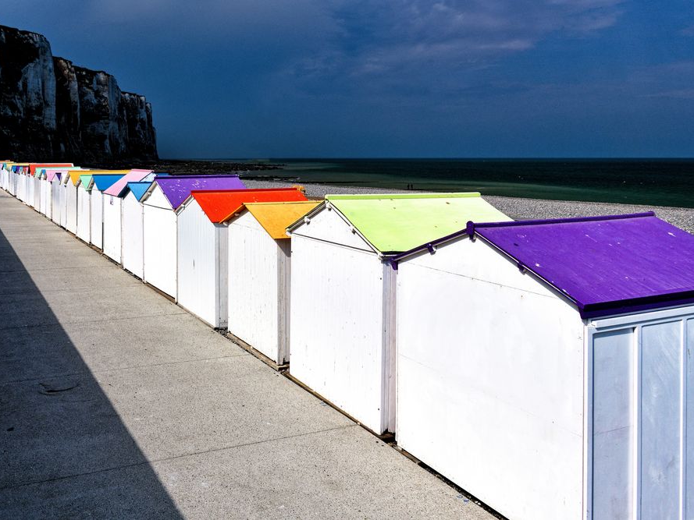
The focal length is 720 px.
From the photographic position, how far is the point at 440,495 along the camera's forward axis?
221 inches

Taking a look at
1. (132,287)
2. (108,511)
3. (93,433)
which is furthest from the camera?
(132,287)

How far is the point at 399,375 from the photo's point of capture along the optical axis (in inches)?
255

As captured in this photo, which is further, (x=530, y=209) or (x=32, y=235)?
(x=530, y=209)

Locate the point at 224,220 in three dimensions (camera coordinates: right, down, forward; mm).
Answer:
(-1807, -587, 10599)

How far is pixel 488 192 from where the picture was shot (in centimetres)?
6728

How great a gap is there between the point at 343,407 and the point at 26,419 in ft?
10.4

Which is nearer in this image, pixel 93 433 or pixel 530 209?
pixel 93 433

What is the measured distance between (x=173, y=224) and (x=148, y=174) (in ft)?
18.4

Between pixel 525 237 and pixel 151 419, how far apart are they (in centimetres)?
413

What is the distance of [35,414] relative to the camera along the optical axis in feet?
23.9

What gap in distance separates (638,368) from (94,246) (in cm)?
1859

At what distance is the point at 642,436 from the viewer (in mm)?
4589

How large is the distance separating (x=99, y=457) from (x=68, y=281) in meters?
9.70

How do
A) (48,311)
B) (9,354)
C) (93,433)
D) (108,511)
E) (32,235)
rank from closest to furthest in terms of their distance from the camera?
(108,511) → (93,433) → (9,354) → (48,311) → (32,235)

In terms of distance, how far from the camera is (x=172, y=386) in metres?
8.25

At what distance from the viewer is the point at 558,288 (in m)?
4.58

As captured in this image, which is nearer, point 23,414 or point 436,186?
point 23,414

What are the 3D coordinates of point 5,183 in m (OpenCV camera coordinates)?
(-23.39, -5.24, 49.22)

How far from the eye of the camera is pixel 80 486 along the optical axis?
566 cm

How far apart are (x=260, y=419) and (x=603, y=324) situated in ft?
12.7

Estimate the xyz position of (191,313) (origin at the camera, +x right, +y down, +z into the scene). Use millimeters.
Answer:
(-2640, 902, 12218)

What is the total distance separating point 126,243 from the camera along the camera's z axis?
1662 cm
